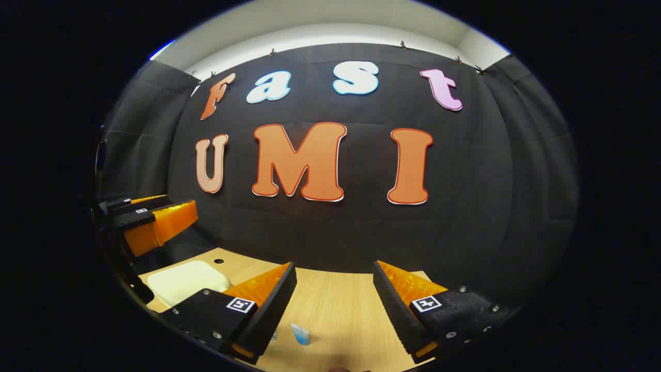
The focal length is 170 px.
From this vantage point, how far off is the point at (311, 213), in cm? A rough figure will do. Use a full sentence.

The z-distance from the camera to the point at (311, 213) is 59 cm.

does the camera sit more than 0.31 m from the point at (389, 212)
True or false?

True

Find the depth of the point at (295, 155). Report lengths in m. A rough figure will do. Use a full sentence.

The camera is separated from the point at (295, 155) by 0.56 m.

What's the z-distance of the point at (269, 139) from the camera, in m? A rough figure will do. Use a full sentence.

The camera is separated from the point at (269, 139) by 0.56 m.

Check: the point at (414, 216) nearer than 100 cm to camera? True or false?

True

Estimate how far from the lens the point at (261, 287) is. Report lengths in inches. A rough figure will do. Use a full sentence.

The distance between the lens and the point at (261, 287) is 4 in.

